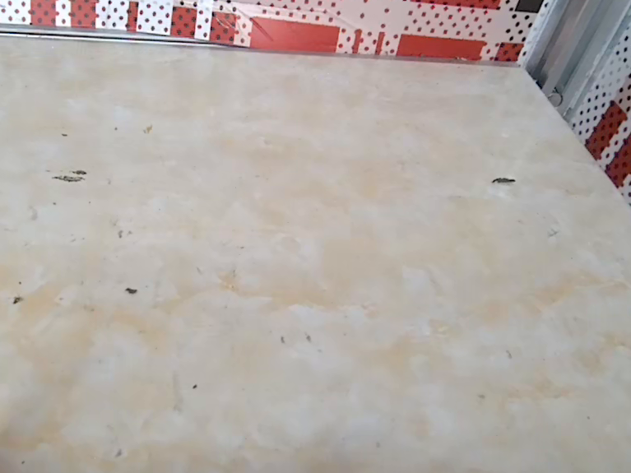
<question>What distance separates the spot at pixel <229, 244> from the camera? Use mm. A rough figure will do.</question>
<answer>roughly 255 mm</answer>
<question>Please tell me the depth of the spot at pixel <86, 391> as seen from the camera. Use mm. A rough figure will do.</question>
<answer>roughly 186 mm</answer>
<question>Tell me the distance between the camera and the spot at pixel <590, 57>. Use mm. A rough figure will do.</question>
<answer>roughly 463 mm</answer>
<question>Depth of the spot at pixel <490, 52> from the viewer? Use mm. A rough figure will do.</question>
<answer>roughly 480 mm</answer>
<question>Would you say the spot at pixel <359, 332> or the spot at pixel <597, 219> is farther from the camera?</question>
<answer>the spot at pixel <597, 219></answer>
